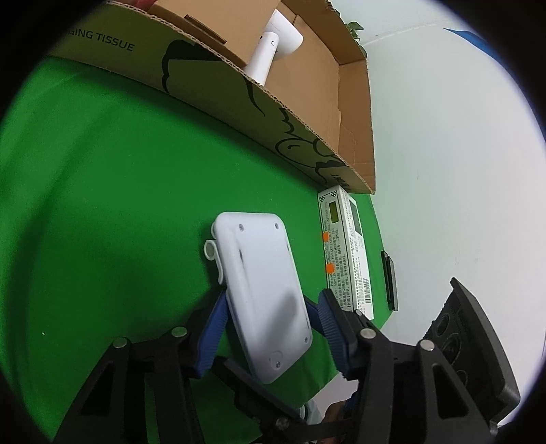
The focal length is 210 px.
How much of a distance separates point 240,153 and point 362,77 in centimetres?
38.4

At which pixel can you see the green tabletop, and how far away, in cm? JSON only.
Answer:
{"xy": [102, 205], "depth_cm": 7.9}

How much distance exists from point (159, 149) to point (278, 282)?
0.391 feet

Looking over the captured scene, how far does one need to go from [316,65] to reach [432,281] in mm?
691

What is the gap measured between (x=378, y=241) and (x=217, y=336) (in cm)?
62.9

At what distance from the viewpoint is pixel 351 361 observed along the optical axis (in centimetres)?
6.9

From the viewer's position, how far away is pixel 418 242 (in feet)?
1.933

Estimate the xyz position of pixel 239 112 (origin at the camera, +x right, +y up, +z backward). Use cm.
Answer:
(-2.8, 9.8, -14.4)

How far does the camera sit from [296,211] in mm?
226

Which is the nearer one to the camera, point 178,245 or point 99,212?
point 99,212

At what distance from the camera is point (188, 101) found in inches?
5.14

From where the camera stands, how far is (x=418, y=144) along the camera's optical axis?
2.026ft

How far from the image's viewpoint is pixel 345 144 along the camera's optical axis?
0.342m

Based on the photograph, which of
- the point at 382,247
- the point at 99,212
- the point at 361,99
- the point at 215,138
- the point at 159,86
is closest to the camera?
the point at 99,212

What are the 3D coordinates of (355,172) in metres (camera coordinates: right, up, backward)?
(0.092, 0.072, -0.221)

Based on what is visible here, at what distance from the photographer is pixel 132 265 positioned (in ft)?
0.287

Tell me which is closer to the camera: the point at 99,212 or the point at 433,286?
the point at 99,212

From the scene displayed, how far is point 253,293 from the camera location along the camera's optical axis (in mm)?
117
